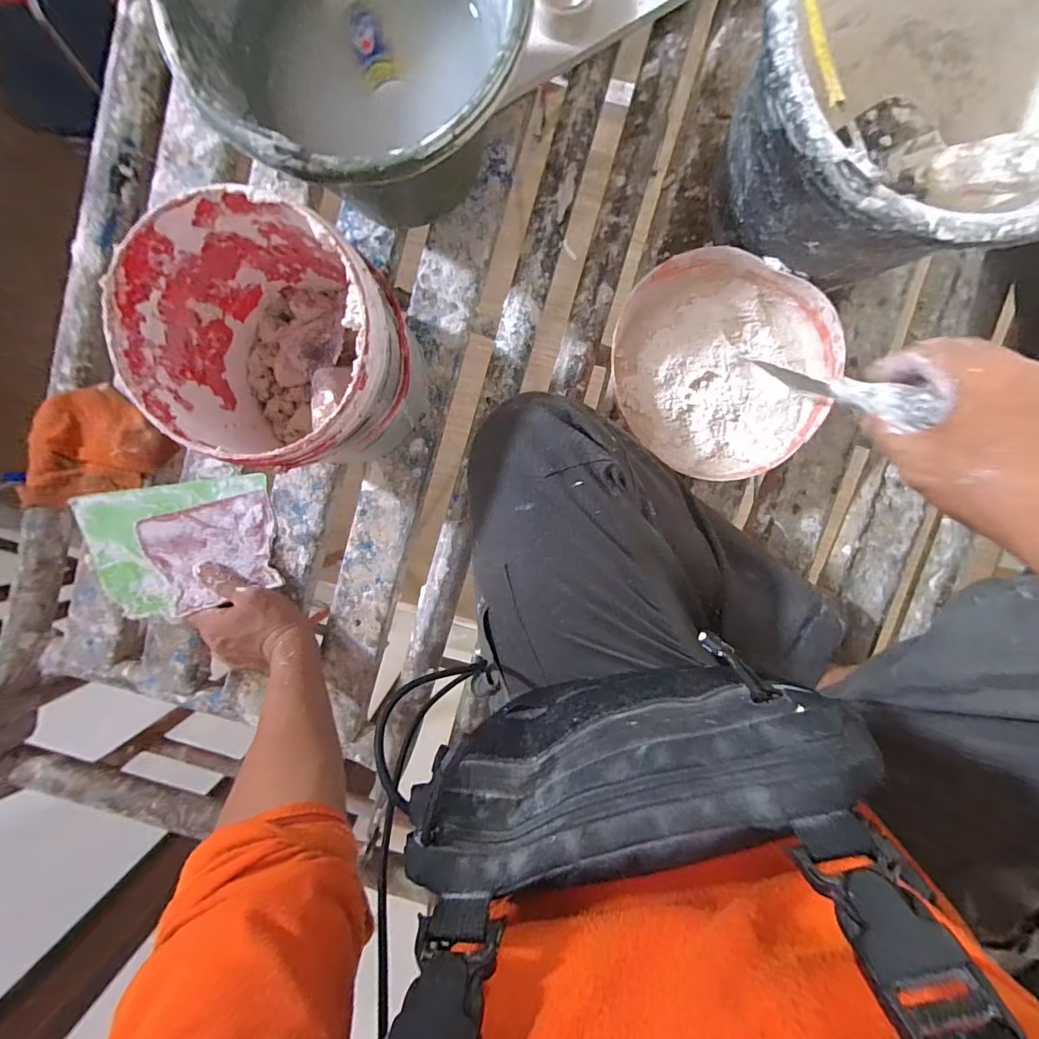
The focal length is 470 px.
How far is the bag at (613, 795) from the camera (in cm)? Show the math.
Edges: (411, 810), (870, 735)
Physical span ≈ 24.5 cm
Span in pixels = √((870 - 411)² + (810 - 735)²) = 465 px
Depth = focal length × physical span / span in pixels = 470 × 24.5 / 465 = 24.8 cm
